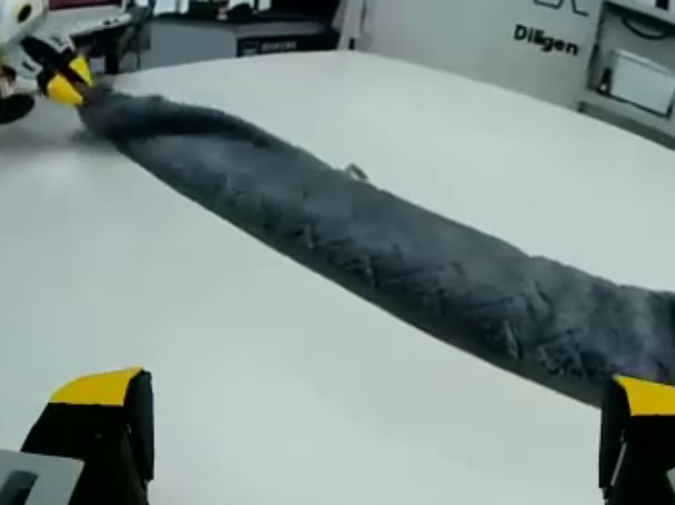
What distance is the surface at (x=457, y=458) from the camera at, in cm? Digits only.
16.2
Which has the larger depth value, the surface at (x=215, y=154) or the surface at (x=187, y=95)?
surface at (x=187, y=95)
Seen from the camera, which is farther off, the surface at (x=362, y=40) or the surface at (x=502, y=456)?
surface at (x=362, y=40)
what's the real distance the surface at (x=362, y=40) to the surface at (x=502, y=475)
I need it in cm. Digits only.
302.9
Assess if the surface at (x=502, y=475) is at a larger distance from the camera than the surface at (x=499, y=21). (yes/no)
no
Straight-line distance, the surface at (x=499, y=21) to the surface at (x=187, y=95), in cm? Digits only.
244.8
